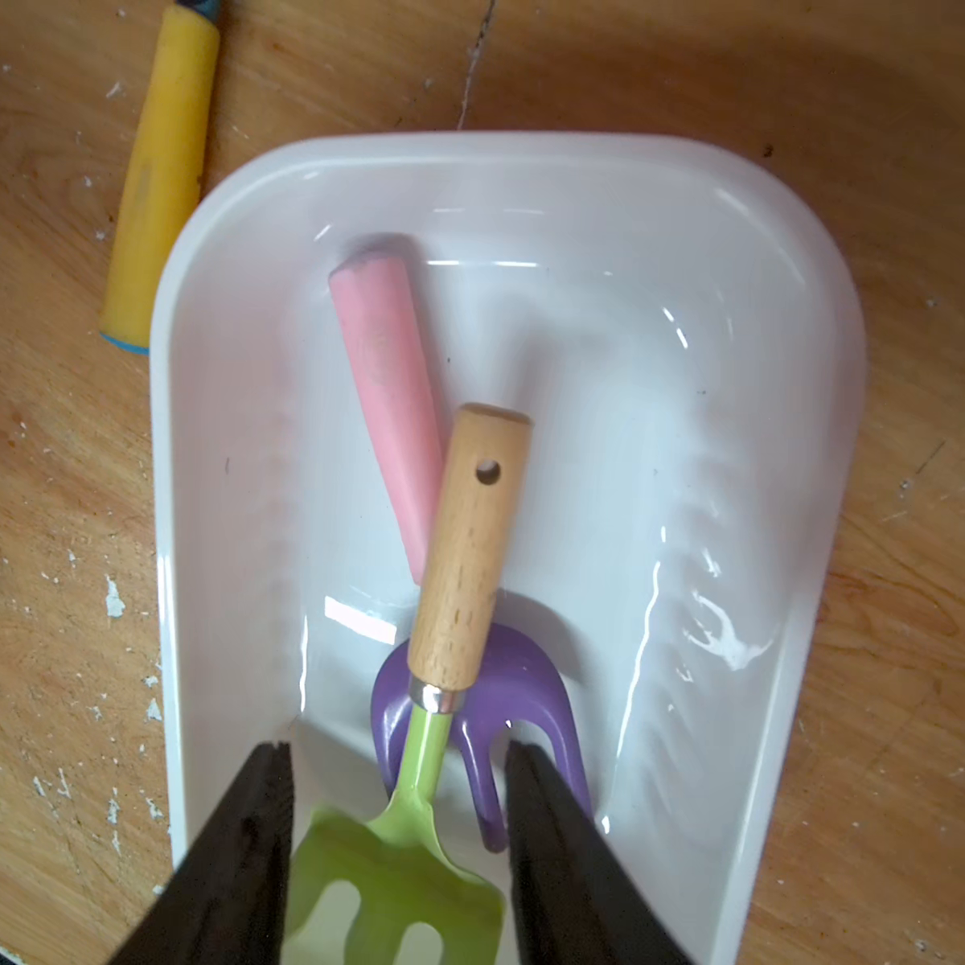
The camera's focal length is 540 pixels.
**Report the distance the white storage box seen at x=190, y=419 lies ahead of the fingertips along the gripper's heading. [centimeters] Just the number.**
8.5

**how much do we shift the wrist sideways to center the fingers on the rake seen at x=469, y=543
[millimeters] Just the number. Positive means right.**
+15

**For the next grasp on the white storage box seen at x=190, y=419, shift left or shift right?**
left

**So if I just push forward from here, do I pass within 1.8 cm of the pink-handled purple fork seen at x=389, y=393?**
No

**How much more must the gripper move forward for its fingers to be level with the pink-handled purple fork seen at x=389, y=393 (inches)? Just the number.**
4.0

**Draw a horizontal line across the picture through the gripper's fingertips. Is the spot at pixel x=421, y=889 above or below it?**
Below

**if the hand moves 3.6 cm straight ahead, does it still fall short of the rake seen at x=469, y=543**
Yes

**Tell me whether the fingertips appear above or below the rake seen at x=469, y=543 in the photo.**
Below

